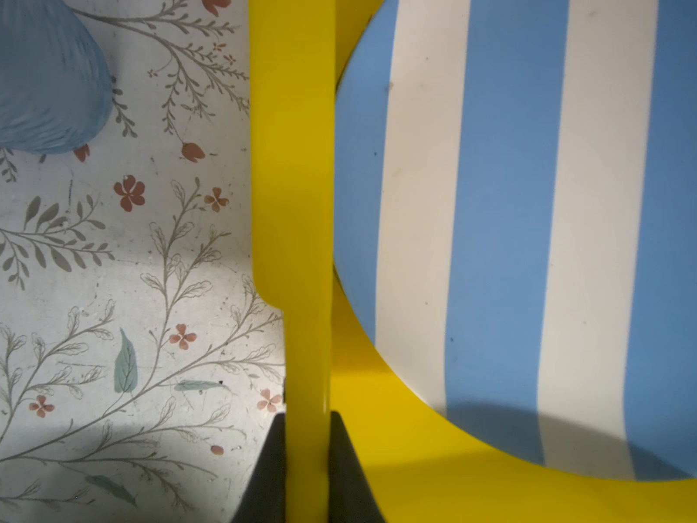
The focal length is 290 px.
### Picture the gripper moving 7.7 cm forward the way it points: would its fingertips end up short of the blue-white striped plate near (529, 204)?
no

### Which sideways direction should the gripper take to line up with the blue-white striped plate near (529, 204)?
right

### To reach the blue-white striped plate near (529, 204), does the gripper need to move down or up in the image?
up

